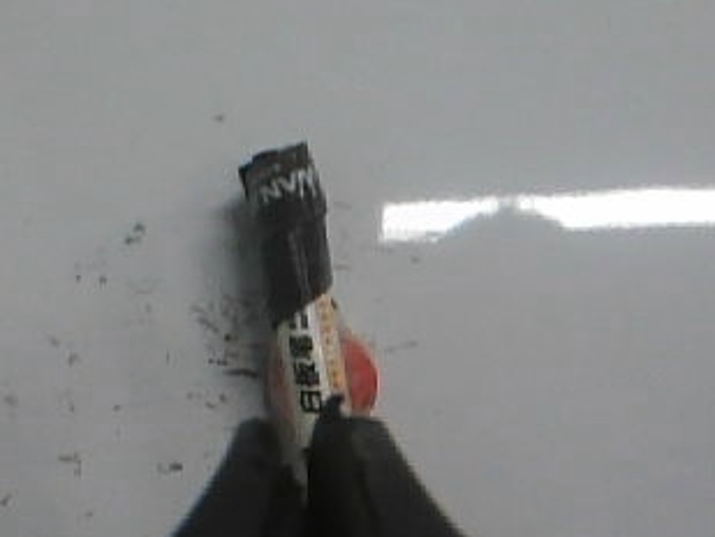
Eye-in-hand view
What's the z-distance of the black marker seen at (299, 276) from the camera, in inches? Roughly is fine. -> 11 in
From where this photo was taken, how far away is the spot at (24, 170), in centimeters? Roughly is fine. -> 32 cm
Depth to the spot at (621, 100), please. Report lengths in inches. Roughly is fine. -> 13 in
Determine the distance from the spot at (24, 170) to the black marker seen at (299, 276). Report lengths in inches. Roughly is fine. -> 4 in
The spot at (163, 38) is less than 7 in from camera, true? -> No
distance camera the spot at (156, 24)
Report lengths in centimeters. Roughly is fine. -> 32 cm
